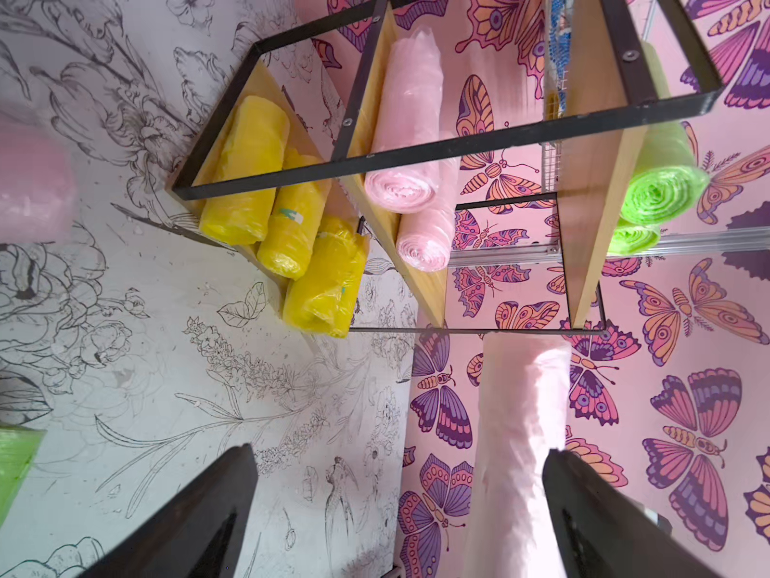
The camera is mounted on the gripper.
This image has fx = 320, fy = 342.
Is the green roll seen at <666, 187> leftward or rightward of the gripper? Right
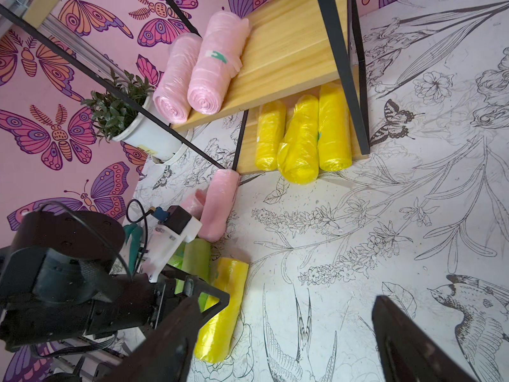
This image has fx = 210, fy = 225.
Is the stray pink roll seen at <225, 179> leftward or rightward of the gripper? Left
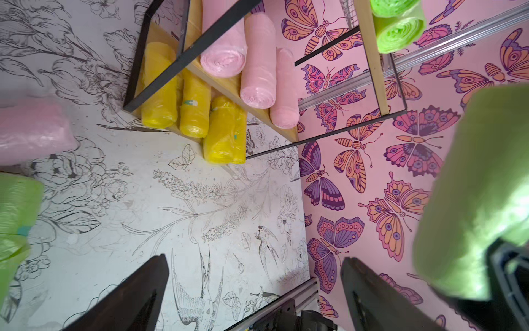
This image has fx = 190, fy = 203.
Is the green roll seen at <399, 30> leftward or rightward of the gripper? Right
